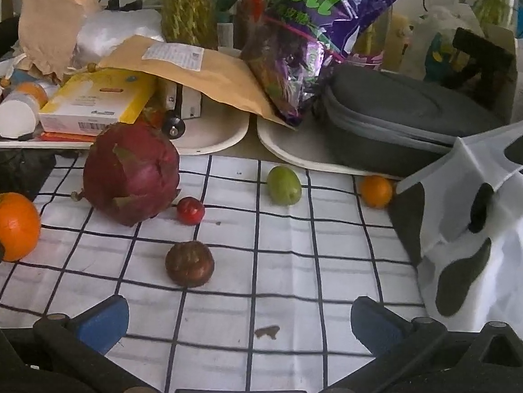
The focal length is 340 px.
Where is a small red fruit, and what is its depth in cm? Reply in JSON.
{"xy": [191, 210], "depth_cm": 25.6}
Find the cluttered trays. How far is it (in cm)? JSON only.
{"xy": [218, 141], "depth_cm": 32.4}
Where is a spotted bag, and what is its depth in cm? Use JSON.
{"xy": [517, 228], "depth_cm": 17.8}
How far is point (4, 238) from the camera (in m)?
0.199
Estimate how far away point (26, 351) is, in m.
0.074
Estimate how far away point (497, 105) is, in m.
0.319
